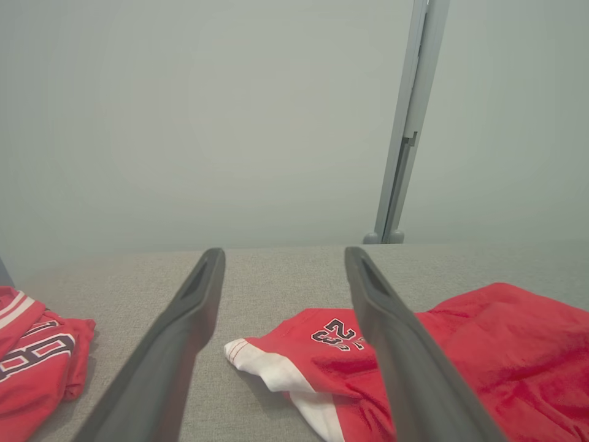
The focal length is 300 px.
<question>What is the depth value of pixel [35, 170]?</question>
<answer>61.1 cm</answer>
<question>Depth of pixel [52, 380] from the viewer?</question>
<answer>21.1 cm</answer>
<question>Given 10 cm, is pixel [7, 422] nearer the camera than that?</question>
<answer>no</answer>
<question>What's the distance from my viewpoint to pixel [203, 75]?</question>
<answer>59.7 cm</answer>
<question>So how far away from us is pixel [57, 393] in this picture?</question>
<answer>20.9 cm</answer>
